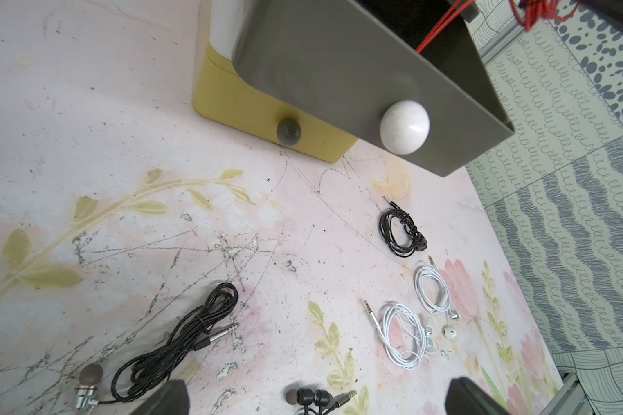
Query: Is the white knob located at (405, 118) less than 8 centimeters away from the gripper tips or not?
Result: no
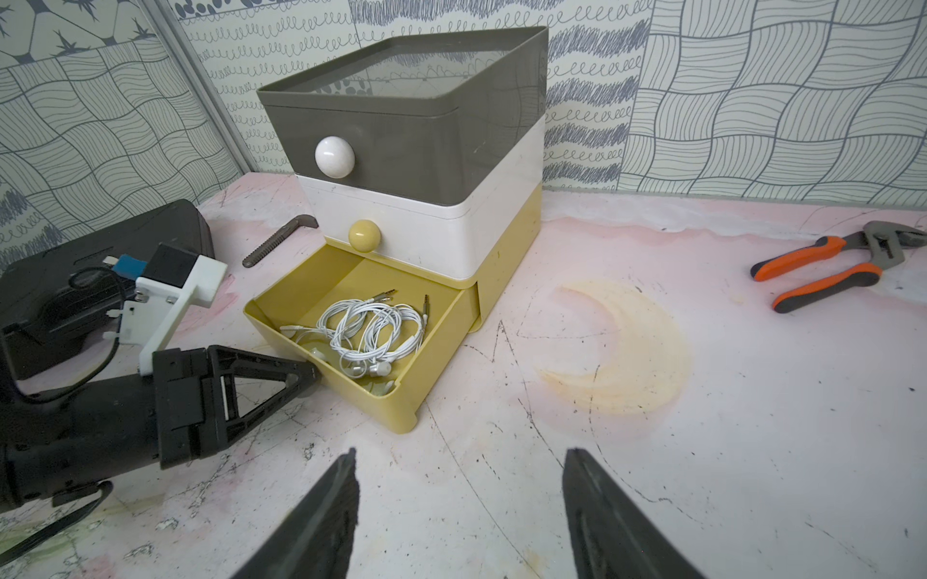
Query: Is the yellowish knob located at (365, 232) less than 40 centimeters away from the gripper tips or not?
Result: yes
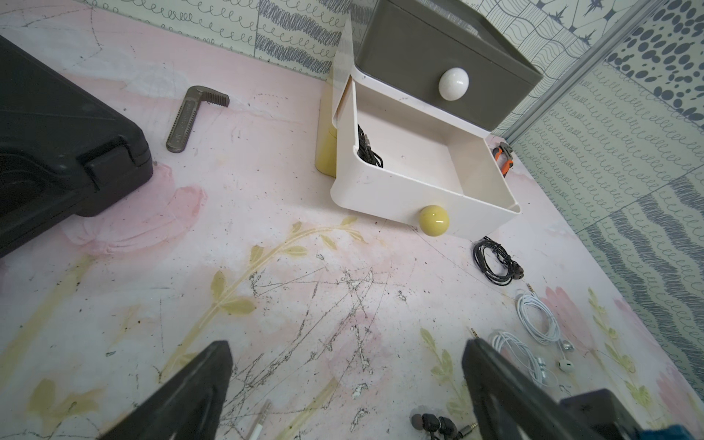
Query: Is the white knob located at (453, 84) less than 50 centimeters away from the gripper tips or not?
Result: yes
